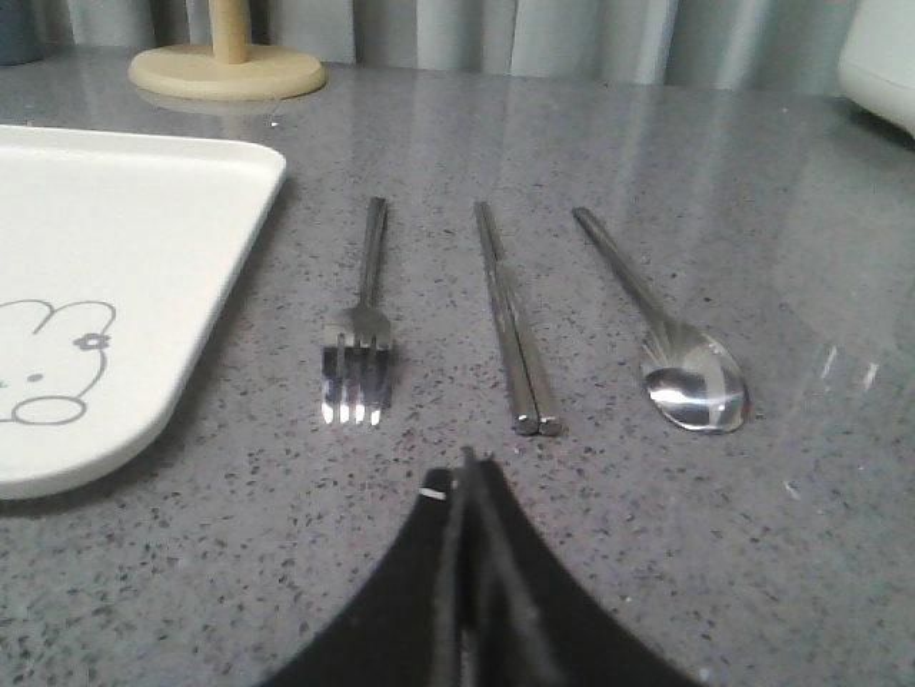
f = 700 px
Question: Suppose a toss meant for the chopsticks at column 513, row 322 hit the spoon at column 672, row 337 instead. Did it go wide to the right or left of the target, as seen by the camera?
(A) right
(B) left
Answer: A

Question: If I poke the left side of the fork at column 360, row 334, as seen in the image, does it move closer to the chopsticks at column 513, row 322?
(A) yes
(B) no
Answer: A

Question: To stack the fork at column 360, row 334 on top of the spoon at column 672, row 337, which way across the picture must the fork at column 360, row 334 be moved, left or right?
(A) right
(B) left
Answer: A

